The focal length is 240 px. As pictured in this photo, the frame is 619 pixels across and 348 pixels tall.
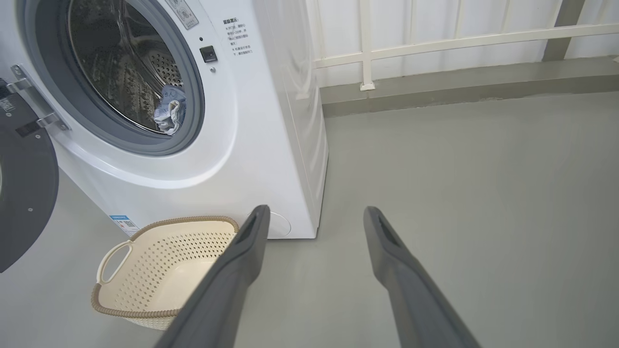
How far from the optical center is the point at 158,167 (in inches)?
20.85

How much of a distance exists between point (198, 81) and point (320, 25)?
866 mm

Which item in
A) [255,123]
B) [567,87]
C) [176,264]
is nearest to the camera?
[255,123]

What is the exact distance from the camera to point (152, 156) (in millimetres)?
514

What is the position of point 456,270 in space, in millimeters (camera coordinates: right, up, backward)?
(301, -198, -469)

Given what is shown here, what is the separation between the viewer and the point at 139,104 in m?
0.648

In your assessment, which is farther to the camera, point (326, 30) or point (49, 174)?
point (326, 30)

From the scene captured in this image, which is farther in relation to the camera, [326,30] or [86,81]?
[326,30]

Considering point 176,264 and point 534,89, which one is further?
point 534,89

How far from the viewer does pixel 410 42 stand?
1060 mm

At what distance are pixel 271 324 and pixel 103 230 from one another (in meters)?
0.749

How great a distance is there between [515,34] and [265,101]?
3.979 ft

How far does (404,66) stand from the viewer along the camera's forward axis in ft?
3.831

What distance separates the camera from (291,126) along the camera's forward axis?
16.99 inches

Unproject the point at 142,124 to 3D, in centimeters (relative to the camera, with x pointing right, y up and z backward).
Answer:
(-39.4, 11.5, -55.5)

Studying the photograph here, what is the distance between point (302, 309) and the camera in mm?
474

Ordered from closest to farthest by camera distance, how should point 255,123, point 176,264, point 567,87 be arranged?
point 255,123
point 176,264
point 567,87

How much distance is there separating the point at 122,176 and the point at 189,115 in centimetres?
26.9

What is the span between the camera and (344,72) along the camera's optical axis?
1175 millimetres

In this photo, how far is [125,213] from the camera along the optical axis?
2.066 ft

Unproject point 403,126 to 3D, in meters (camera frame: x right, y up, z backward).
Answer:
(0.394, 0.189, -0.970)

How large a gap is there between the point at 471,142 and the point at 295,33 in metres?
0.690

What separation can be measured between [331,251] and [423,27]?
41.22 inches
